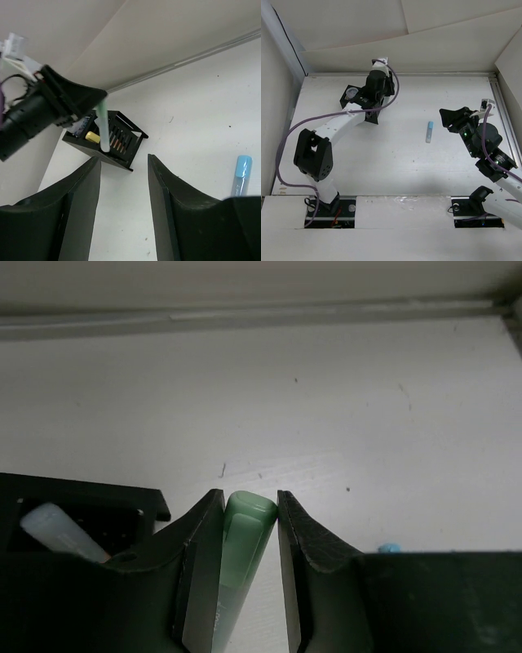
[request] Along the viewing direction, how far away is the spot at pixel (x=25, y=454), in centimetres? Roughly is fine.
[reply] ~33 centimetres.
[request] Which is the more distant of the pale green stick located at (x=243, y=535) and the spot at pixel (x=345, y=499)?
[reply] The spot at pixel (x=345, y=499).
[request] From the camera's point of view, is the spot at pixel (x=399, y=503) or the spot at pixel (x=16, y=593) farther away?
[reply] The spot at pixel (x=399, y=503).
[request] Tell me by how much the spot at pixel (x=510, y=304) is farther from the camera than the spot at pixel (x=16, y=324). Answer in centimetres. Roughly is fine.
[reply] ~21 centimetres.
